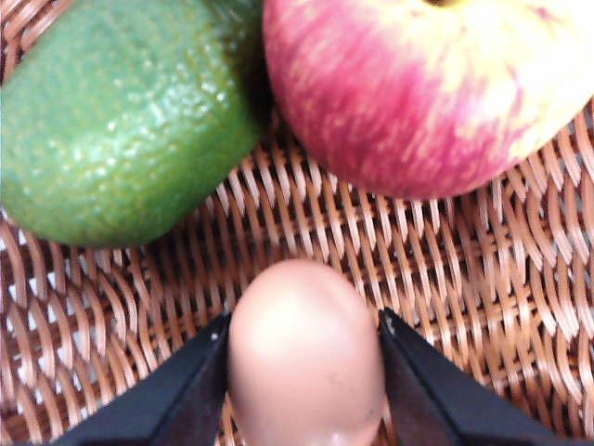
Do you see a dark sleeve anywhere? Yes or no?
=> No.
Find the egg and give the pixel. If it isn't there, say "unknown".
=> (306, 357)
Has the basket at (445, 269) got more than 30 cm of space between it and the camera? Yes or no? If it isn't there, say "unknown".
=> No.
